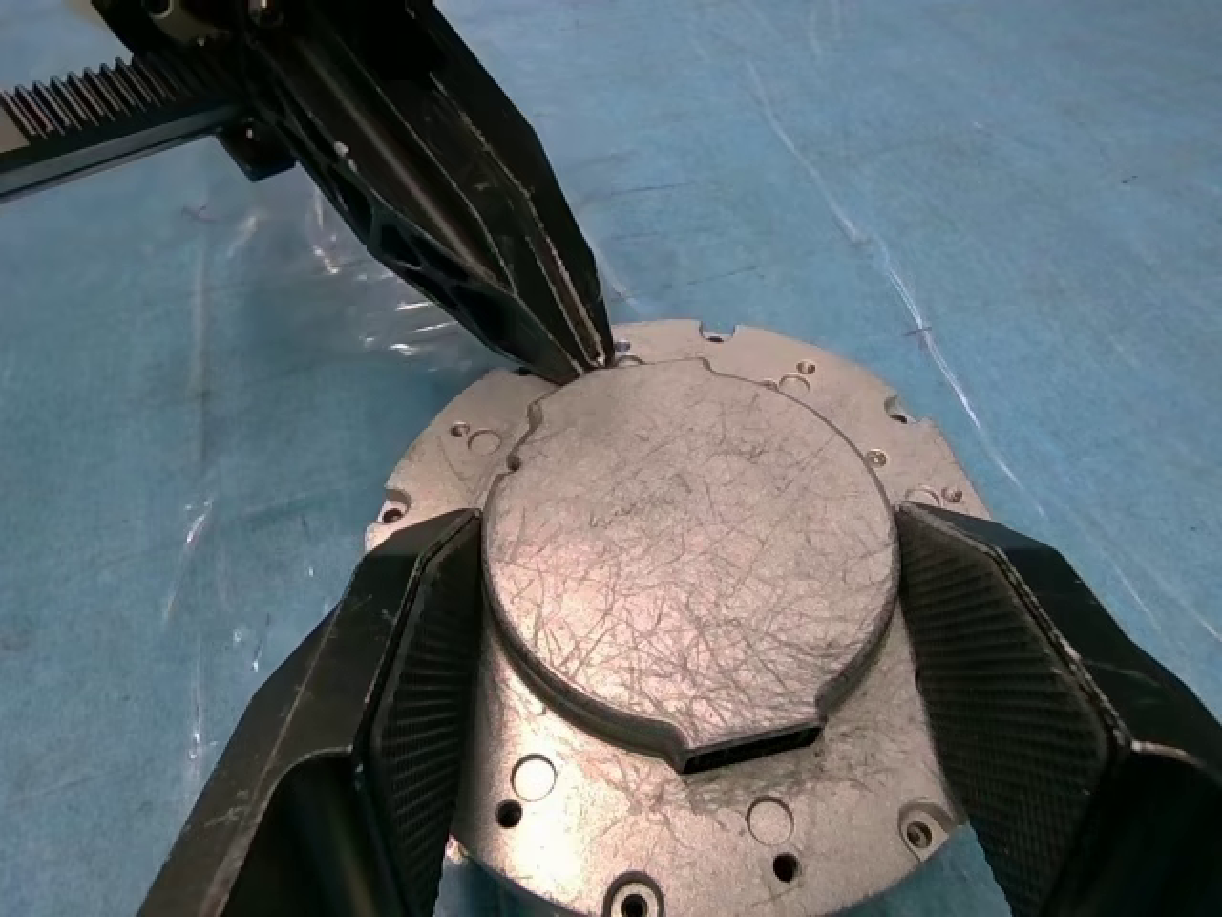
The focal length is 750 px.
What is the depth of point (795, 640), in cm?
8.7
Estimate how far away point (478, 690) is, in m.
0.090
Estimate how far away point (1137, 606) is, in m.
0.142
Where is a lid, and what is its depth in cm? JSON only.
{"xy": [688, 554], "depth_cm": 9.3}
